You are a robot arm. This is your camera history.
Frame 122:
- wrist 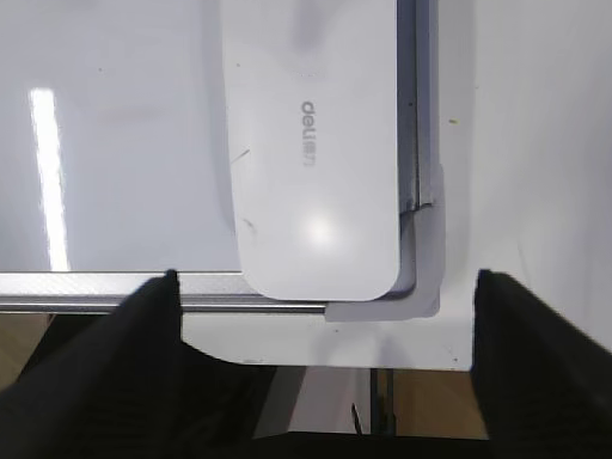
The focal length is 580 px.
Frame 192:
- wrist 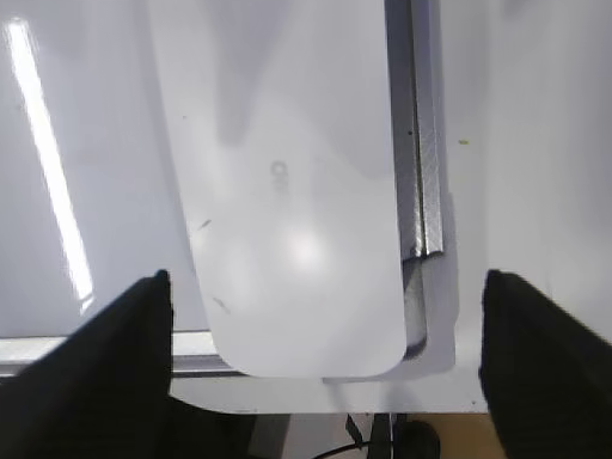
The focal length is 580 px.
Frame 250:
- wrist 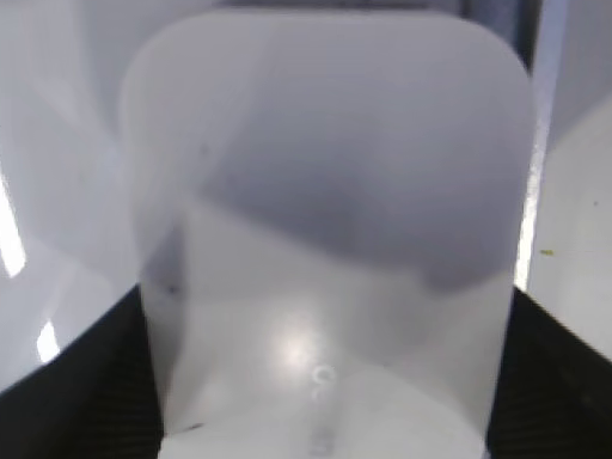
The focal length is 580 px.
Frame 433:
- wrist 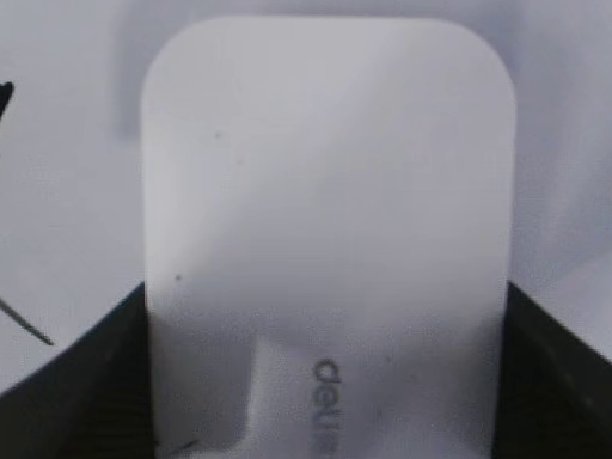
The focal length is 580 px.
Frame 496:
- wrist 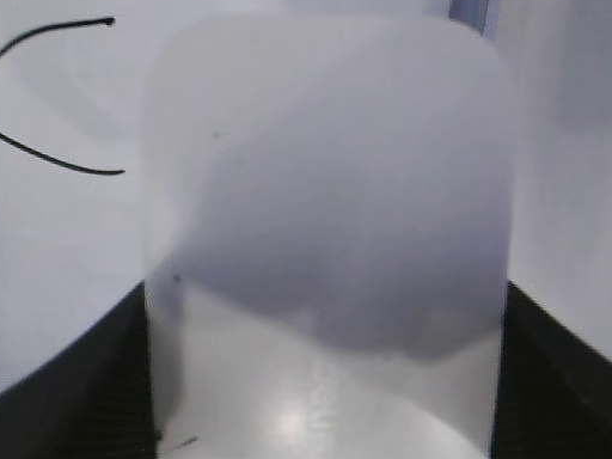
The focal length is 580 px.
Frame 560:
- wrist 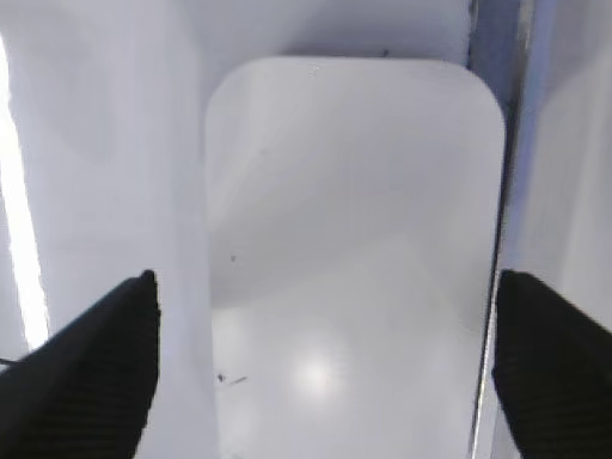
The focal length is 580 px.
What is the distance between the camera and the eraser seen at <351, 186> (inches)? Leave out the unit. 4.6
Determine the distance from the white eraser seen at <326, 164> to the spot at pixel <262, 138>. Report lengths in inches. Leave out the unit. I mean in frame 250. 0.4
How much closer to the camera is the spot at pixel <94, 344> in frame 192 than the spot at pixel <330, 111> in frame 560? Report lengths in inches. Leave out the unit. 0.9
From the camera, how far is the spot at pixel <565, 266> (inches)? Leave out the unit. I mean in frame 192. 8.1
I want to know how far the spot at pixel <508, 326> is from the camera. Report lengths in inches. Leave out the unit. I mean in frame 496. 3.8
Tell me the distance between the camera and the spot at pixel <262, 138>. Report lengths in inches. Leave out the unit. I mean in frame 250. 3.2
